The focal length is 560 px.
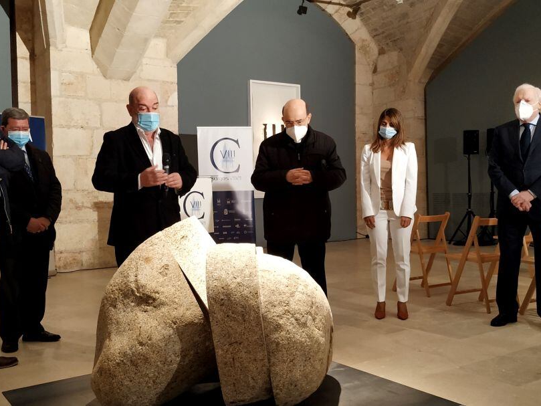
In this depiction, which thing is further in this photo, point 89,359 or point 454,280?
point 454,280

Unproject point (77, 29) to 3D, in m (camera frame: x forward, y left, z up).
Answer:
(6.95, 2.43, 2.19)

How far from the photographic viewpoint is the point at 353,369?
2.86 metres

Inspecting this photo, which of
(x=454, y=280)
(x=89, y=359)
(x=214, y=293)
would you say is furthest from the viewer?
(x=454, y=280)

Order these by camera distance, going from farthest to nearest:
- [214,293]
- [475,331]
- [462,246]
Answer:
[462,246] → [475,331] → [214,293]

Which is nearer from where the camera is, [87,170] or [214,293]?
[214,293]

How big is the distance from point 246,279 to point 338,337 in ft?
6.56

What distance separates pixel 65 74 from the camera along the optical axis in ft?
22.7

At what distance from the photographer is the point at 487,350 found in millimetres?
3596

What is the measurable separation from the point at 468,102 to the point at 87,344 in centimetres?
829

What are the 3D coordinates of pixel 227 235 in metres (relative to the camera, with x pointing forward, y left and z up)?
(6.84, 0.53, -0.39)

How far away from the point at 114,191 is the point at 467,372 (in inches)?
87.9

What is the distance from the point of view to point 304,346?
218cm

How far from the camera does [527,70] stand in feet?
30.3

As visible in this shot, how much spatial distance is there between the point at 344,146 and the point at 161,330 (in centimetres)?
861

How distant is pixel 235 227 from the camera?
270 inches

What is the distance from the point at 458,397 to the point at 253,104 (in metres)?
7.15

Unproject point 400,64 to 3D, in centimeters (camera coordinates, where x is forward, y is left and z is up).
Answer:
(1058, -240, 257)

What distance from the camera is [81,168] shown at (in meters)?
7.09

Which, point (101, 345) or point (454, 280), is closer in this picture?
point (101, 345)

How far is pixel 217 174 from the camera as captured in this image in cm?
670

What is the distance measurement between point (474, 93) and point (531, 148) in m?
6.29

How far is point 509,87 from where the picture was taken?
9.42 metres
